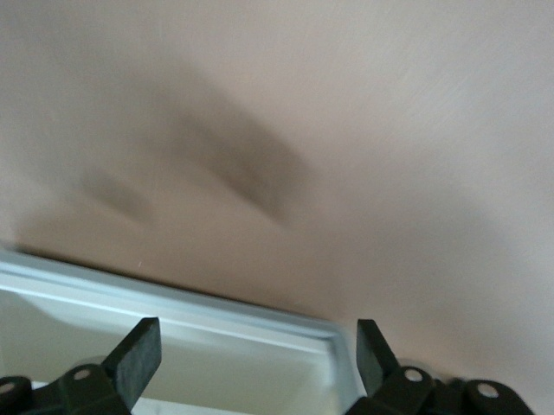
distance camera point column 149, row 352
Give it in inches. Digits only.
5.4
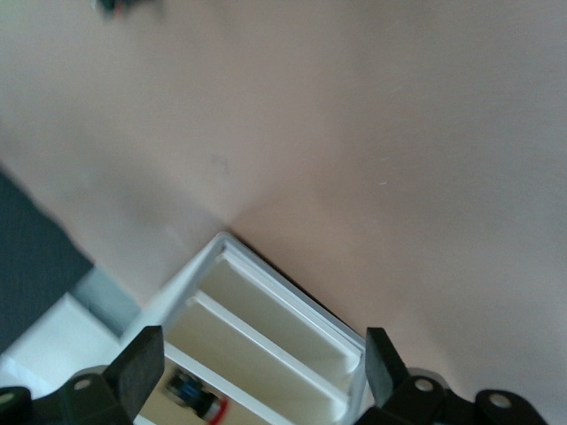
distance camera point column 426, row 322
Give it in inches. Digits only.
16.2
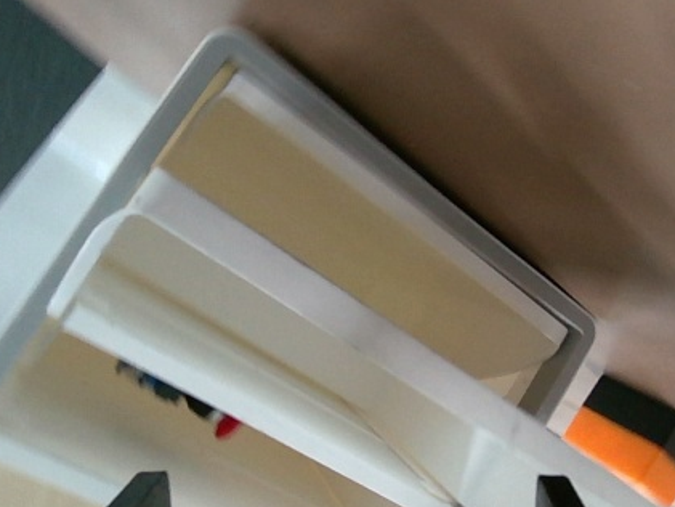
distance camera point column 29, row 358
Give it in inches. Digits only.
11.8
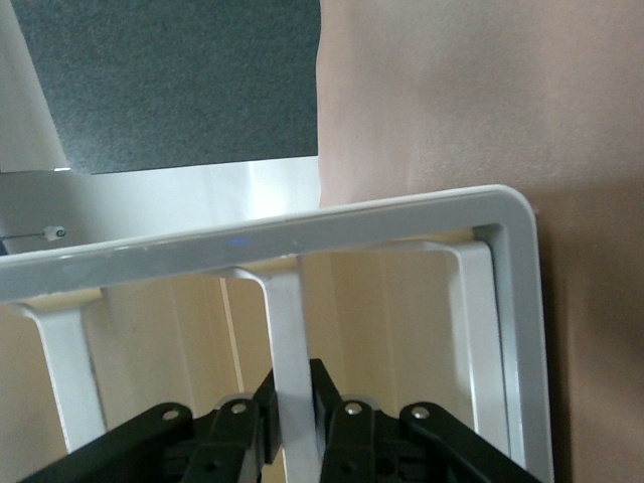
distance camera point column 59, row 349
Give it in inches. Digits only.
4.5
